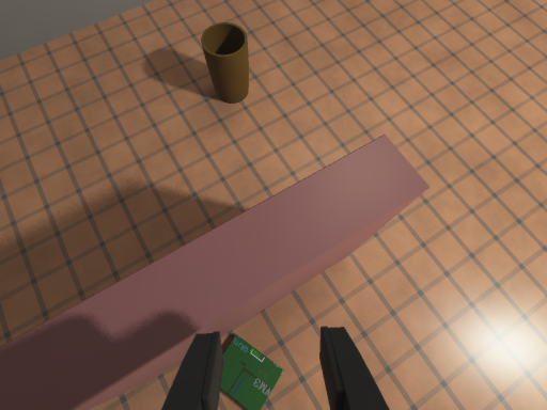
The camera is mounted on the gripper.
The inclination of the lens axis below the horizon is 69°.
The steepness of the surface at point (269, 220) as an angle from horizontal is 0°.
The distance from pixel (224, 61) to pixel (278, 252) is 247mm.
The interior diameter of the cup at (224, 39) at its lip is 42mm.
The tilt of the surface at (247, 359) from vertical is 90°.
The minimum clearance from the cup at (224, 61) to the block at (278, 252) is 185mm.
